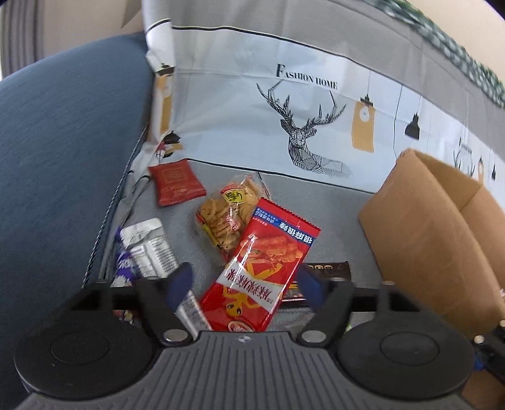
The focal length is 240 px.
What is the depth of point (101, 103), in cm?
17.0
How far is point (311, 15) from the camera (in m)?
0.333
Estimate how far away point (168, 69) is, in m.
0.283
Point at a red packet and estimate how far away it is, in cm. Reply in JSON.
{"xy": [242, 301], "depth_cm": 18.4}
